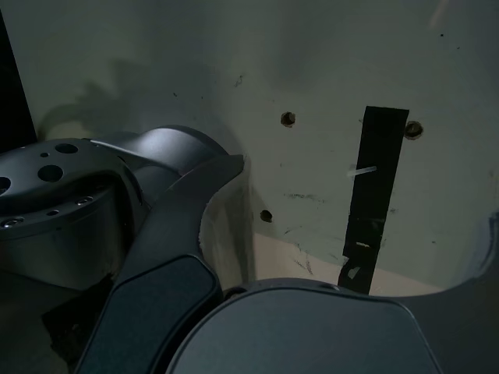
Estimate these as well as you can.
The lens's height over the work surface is 0.173 m.
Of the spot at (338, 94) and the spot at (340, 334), the spot at (340, 334) is higher.
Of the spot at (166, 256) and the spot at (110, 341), the spot at (166, 256) is lower.
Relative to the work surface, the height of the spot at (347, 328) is 0.130 m.
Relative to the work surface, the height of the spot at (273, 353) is 0.139 m.
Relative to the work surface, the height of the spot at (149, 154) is 0.024 m.
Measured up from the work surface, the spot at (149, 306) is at 0.138 m.
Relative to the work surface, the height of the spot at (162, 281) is 0.132 m.
